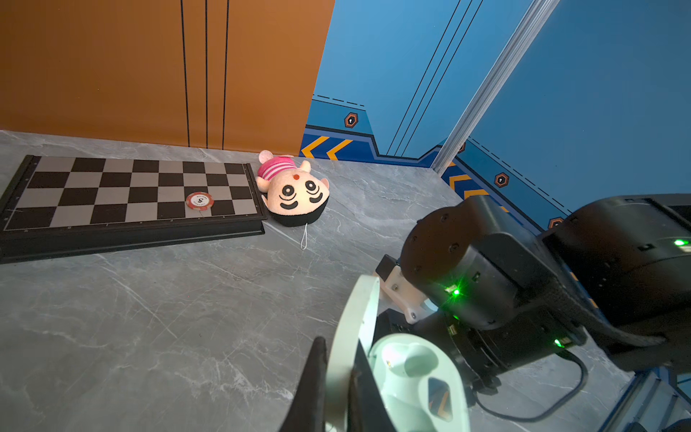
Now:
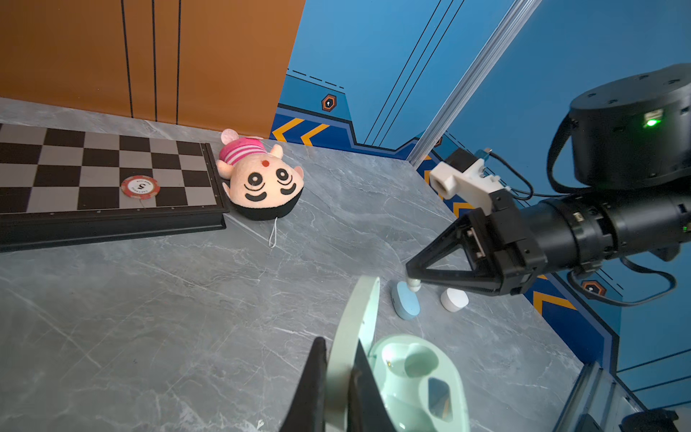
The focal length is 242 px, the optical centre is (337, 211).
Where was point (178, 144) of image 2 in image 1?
[225, 165]
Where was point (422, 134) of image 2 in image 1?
[445, 142]
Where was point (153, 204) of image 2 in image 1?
[209, 214]
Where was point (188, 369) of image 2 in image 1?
[239, 344]
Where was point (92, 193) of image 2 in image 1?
[166, 207]
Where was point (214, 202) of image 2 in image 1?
[255, 211]
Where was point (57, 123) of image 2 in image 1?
[138, 155]
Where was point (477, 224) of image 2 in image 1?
moved
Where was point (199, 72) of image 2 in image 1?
[240, 105]
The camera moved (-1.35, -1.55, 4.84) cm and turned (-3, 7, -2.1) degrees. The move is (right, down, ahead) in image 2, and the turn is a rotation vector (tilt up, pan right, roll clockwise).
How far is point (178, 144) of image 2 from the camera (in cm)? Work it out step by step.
In image 1: (225, 165)
Lens distortion: small
Without the rotation = (225, 165) rotated by (3, -7, 2.1) degrees = (187, 143)
Parallax in x = 187 − 178 = 9 px, too small to triangulate
Estimated depth ≈ 40.3 cm
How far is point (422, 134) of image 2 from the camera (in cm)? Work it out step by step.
In image 1: (445, 142)
Lens distortion: small
Without the rotation = (445, 142) rotated by (3, -7, 2.1) degrees = (415, 135)
Parallax in x = 415 − 422 = -7 px, too small to triangulate
Estimated depth ≈ 91.2 cm
